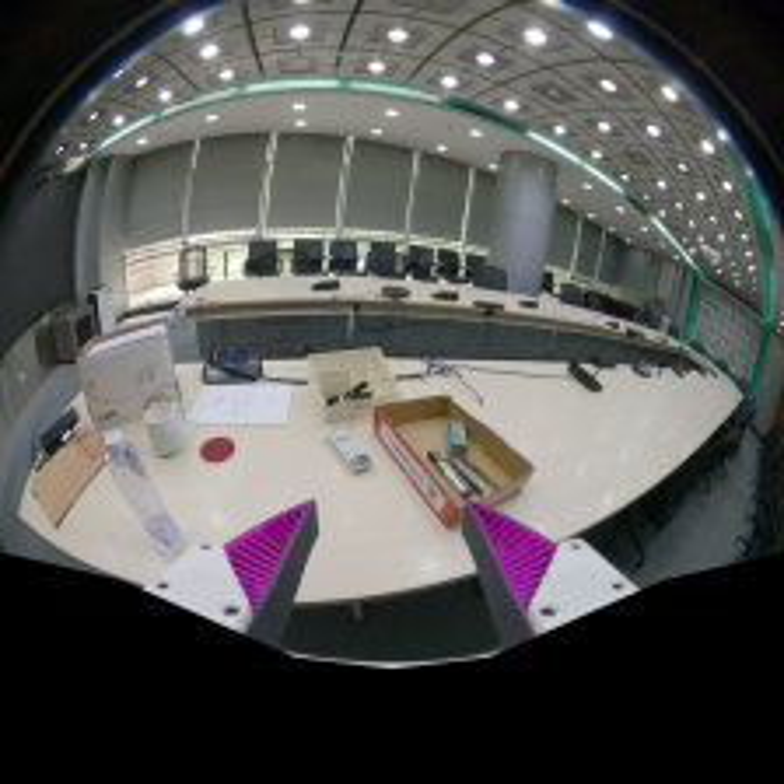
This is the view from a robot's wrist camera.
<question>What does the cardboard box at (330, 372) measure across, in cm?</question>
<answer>21.9 cm.</answer>
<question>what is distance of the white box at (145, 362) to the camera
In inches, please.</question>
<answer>23.3 in.</answer>
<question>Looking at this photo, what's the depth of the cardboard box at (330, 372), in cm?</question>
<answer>82.7 cm.</answer>
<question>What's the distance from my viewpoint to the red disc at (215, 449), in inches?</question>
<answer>24.3 in.</answer>
